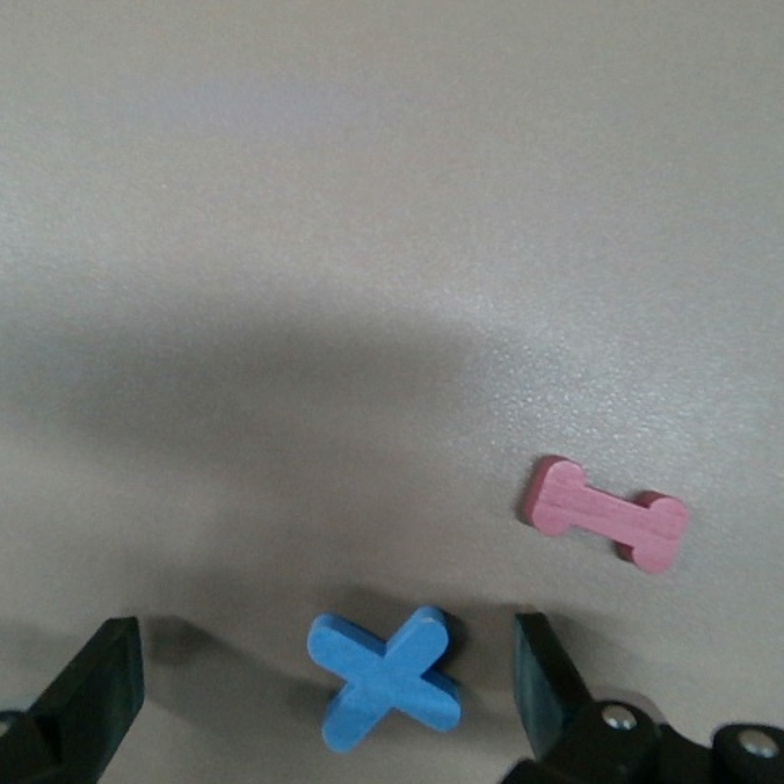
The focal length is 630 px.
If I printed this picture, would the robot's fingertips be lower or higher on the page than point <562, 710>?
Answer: Higher
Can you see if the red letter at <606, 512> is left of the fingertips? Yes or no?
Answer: No
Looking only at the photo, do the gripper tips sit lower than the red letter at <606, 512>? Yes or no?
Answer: Yes
